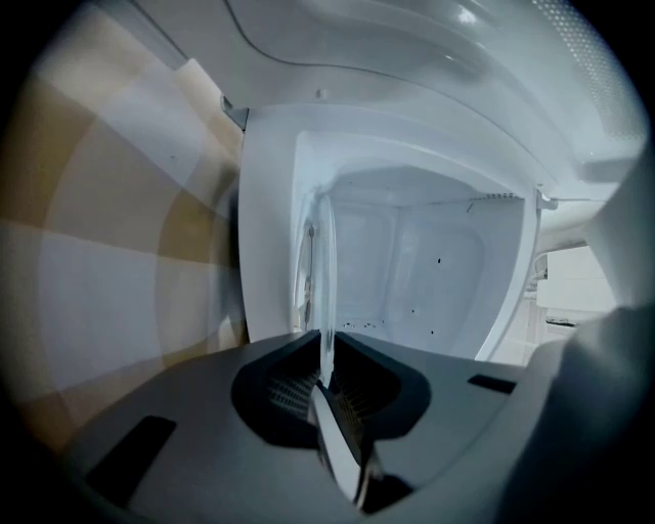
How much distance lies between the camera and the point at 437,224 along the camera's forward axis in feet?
0.65

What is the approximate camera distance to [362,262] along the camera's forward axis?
35.0cm

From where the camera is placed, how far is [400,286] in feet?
1.01

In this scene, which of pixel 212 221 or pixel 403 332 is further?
pixel 403 332

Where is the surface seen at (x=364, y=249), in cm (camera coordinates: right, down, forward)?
(8.4, -2.3, 34.3)

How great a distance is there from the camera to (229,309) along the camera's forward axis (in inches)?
3.35

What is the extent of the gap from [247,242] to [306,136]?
61 millimetres

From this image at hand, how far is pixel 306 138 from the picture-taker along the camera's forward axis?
0.07 m

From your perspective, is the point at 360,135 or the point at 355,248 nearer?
the point at 360,135

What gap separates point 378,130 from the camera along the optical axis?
61 mm

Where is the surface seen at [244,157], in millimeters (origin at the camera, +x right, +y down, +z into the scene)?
(-40, -49, 61)

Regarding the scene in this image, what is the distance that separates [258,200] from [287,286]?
0.05m

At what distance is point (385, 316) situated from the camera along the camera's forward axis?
0.35 metres

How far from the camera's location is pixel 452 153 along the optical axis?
0.06 m

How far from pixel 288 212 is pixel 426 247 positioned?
0.25m

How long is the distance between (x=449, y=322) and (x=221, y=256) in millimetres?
254

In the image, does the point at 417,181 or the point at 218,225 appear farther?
the point at 417,181
